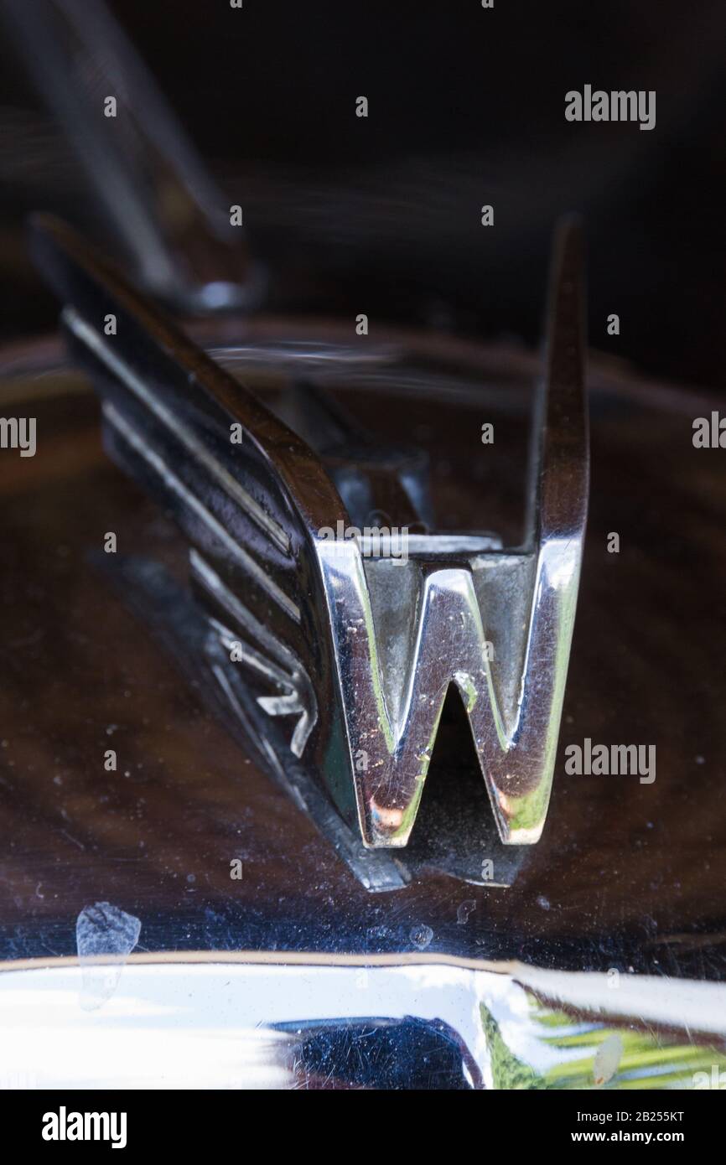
> Between the chrome hood ornament at (337, 592) and the spot at pixel (122, 421), which is at greater depth?
A. the chrome hood ornament at (337, 592)
B. the spot at pixel (122, 421)
B. the spot at pixel (122, 421)
> What's the depth of the spot at pixel (459, 607) in this frame?
A. 29.4 centimetres
B. 15.1 centimetres
C. 7.8 centimetres
D. 56.9 centimetres
A. 29.4 centimetres
> How far is the spot at pixel (593, 741) from me, looking through this camera?
A. 59.5 centimetres
B. 108.9 centimetres
C. 199.5 centimetres
D. 32.5 centimetres
D. 32.5 centimetres
> How far from the camera would you say the spot at pixel (12, 941) is?
A. 28.9 centimetres
B. 53.7 centimetres
A. 28.9 centimetres
> How far would I have to move to get from the chrome hood ornament at (337, 592) to the spot at pixel (593, 741) in a straight line?
A. 32.3 centimetres
B. 18.0 centimetres
C. 5.6 centimetres
D. 10.0 centimetres
C. 5.6 centimetres
